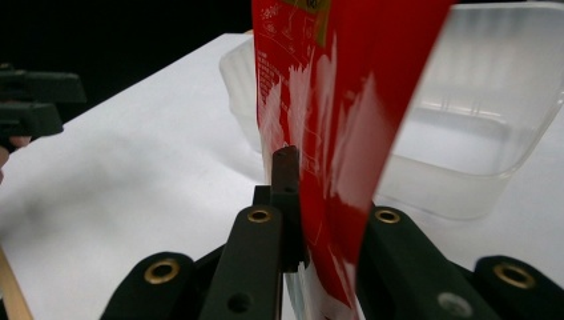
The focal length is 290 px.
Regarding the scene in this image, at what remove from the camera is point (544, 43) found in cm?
19.9

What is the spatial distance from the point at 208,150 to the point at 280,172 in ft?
0.797

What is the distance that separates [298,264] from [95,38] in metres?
1.175

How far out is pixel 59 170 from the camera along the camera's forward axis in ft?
1.183

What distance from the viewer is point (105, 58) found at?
1.011 m

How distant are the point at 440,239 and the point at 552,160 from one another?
111 millimetres

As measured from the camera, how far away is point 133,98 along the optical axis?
19.03 inches

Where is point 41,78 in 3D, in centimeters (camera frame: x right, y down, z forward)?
(-19.6, -6.7, 23.5)

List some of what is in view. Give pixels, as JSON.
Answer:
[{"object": "red pouch", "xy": [333, 134]}]

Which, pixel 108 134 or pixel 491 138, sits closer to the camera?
pixel 491 138

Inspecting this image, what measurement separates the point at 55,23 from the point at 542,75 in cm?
115.6

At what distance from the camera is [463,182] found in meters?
0.161

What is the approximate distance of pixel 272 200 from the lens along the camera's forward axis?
82 millimetres

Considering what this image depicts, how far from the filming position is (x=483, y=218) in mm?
189

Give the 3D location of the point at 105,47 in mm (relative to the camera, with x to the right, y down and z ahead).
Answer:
(-615, -392, 1004)

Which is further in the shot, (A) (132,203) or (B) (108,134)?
(B) (108,134)

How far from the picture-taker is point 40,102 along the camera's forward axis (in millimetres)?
243
